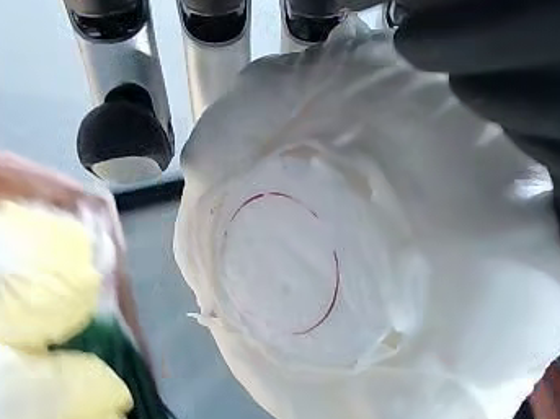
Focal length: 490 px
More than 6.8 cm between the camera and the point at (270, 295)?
Yes.
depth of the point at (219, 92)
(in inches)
Approximately 6 in.
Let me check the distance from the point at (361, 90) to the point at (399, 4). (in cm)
Approximately 4 cm.
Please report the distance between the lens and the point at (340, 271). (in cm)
Approximately 9 cm.
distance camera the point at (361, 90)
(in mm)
Approximately 102 mm.
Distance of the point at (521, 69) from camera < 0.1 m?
Yes.
